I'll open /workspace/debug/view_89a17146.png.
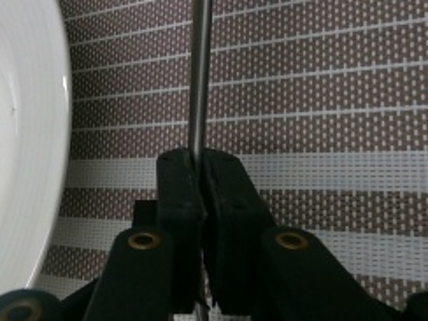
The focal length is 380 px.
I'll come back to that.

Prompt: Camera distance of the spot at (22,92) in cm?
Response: Approximately 12.4cm.

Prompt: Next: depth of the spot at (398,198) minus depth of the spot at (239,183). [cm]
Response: It's 2.6cm farther away.

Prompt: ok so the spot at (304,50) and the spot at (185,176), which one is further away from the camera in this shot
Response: My answer is the spot at (304,50).

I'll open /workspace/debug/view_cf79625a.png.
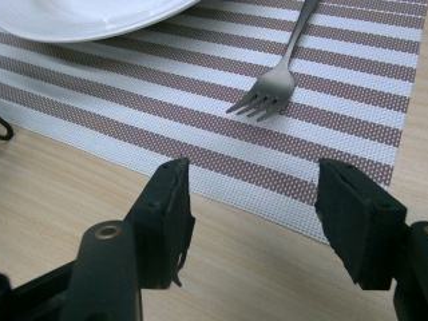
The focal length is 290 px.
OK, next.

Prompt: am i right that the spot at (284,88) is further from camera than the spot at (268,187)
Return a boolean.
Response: True

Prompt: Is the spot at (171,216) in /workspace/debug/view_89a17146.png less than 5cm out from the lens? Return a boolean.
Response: False

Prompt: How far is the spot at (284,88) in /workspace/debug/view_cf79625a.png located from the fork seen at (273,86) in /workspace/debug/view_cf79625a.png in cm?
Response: Estimated: 0.7cm.

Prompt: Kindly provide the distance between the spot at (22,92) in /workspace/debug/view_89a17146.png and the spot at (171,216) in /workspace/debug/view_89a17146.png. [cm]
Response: It's about 8.4cm.

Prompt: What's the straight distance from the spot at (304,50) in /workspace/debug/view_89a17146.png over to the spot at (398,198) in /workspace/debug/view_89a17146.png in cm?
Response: Around 5.2cm, point to point.

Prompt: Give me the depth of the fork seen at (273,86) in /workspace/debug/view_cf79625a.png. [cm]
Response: Around 17.2cm.

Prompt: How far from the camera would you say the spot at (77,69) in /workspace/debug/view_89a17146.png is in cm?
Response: I'd estimate 15.3cm.

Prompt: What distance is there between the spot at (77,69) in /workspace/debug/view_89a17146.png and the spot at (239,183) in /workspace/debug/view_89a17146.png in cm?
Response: Close to 10.3cm.

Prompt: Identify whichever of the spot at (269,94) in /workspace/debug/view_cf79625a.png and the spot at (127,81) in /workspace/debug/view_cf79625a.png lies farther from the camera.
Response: I'd go with the spot at (127,81) in /workspace/debug/view_cf79625a.png.

